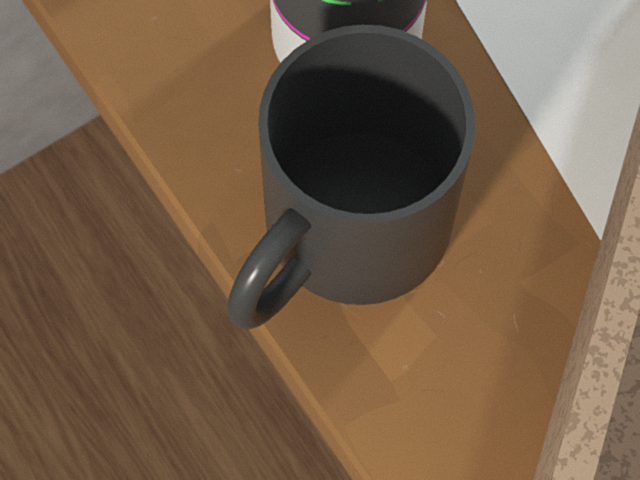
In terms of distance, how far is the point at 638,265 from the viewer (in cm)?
51.1

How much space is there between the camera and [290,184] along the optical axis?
508 millimetres

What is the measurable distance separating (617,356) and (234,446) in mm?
1010

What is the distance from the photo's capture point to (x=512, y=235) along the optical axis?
59.5 cm

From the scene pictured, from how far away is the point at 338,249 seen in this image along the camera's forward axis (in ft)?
1.74

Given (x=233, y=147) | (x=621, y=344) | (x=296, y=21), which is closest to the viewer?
(x=621, y=344)

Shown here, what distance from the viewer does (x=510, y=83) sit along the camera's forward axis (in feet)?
2.02

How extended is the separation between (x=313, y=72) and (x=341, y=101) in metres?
0.04

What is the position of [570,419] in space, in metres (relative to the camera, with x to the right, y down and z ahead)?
(0.079, 0.057, 0.493)

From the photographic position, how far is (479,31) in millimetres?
625

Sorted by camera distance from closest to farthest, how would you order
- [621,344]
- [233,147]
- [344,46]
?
[621,344], [344,46], [233,147]

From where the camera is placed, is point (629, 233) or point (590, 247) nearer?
point (629, 233)

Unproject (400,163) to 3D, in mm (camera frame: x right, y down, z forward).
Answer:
(31, -30, 601)

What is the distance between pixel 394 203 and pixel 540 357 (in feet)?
0.26

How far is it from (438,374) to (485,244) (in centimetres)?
5.5

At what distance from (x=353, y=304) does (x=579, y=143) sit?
11.1 cm

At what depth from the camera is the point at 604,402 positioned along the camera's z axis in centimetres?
49.5

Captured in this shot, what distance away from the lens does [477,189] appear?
1.973 ft

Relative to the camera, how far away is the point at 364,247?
1.725ft

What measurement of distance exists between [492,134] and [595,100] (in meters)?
0.04

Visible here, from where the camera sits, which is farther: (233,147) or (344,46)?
(233,147)

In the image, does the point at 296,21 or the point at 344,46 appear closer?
the point at 344,46

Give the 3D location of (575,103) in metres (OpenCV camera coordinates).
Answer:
(0.101, -0.054, 0.614)
